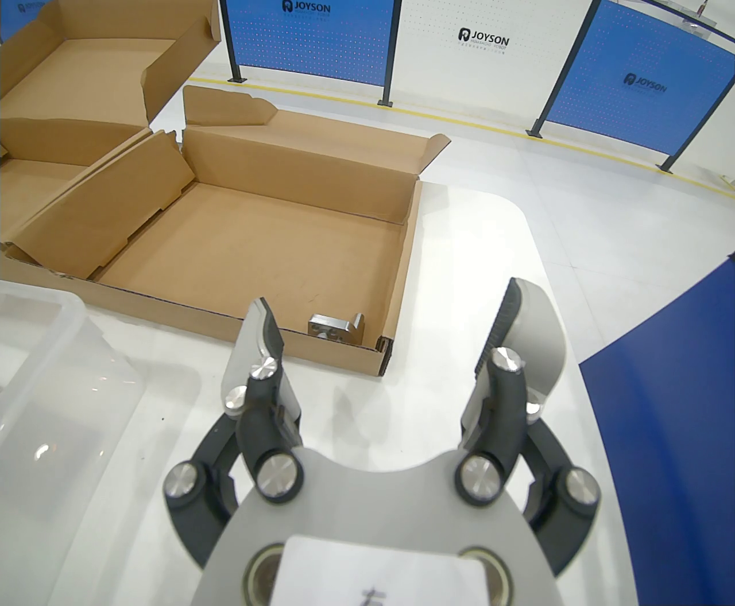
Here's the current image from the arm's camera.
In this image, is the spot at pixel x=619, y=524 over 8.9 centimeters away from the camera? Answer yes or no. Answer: Yes.
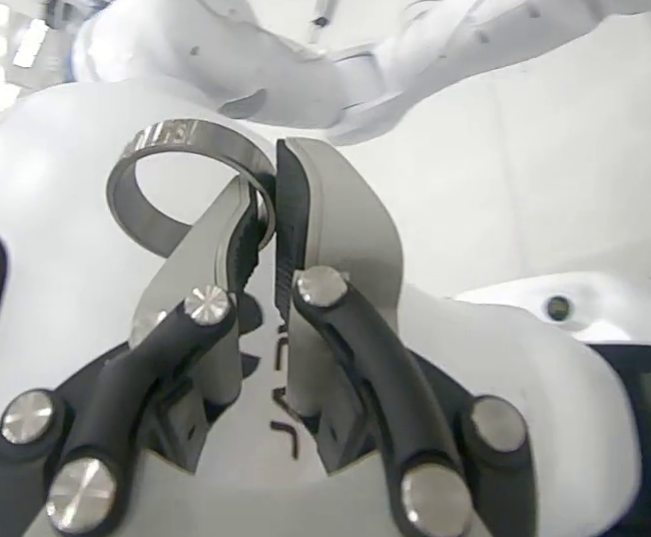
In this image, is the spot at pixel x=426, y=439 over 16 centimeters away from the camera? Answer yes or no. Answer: No.
